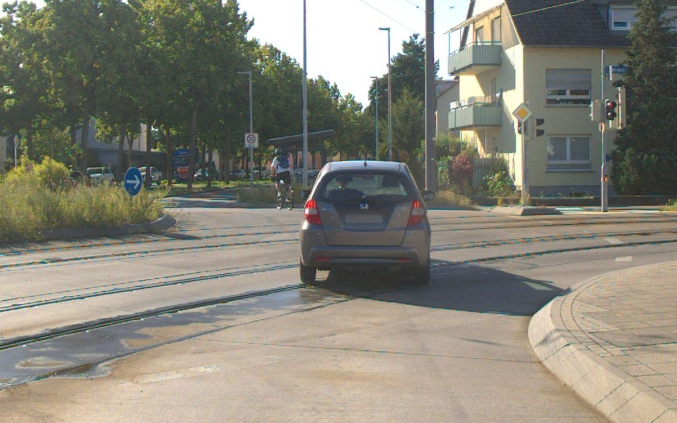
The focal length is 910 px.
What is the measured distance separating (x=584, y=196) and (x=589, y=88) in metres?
4.59

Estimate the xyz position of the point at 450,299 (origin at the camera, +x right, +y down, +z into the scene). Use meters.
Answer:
(1.29, 0.96, 10.51)

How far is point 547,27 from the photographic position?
40292 millimetres

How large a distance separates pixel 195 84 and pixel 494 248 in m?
40.1

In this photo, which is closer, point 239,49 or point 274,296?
point 274,296

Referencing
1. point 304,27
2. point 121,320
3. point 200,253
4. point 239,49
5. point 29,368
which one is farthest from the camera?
point 239,49

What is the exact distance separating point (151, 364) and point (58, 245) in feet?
32.8

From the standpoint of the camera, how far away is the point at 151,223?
19.0m

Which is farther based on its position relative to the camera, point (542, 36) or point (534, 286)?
point (542, 36)

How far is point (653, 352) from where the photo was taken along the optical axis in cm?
673

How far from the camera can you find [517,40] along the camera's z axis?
40309 millimetres

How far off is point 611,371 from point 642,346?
0.82 meters

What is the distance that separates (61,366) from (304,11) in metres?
28.1

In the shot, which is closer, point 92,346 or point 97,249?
point 92,346

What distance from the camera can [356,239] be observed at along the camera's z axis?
429 inches

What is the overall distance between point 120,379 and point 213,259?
300 inches

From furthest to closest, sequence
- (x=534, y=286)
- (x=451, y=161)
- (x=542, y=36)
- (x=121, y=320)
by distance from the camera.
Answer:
(x=451, y=161) → (x=542, y=36) → (x=534, y=286) → (x=121, y=320)

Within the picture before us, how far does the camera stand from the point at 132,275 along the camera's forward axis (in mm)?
12395

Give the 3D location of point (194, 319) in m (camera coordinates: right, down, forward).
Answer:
(-1.44, 1.02, 9.09)

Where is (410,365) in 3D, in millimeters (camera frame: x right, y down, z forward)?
(561, 1141, 7134)

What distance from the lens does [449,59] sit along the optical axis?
154 ft

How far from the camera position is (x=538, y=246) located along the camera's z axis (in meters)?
16.4

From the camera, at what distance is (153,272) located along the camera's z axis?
12.7 metres
